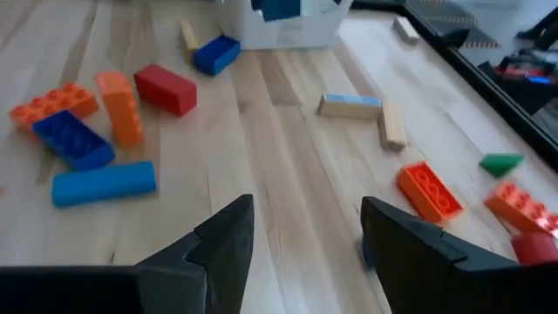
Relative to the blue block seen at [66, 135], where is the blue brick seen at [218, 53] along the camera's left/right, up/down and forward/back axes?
Right 4.2 inches / up 4.6 inches / forward 4.6 inches.
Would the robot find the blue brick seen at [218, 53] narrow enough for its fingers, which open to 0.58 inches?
No.
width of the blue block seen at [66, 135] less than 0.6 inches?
No.
